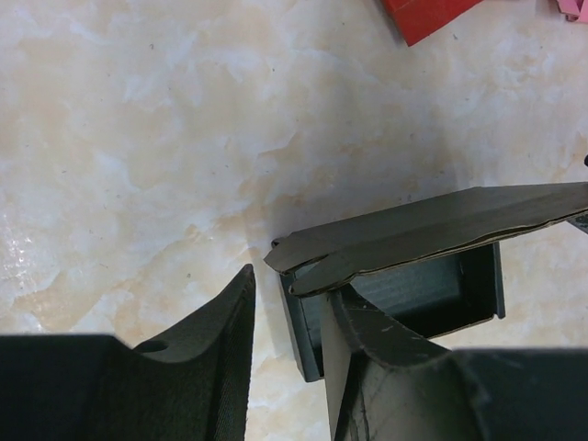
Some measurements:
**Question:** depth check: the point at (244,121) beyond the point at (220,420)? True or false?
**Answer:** True.

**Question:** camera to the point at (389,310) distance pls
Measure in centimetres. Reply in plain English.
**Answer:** 25.1 cm from the camera.

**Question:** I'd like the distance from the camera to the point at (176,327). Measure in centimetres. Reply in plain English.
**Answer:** I'd say 8.9 cm.

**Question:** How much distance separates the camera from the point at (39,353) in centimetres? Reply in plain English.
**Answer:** Approximately 3.3 cm.

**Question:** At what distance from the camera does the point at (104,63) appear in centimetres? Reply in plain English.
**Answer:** The depth is 20.1 cm.

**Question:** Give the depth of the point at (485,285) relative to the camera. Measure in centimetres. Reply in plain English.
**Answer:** That's 25.0 cm.

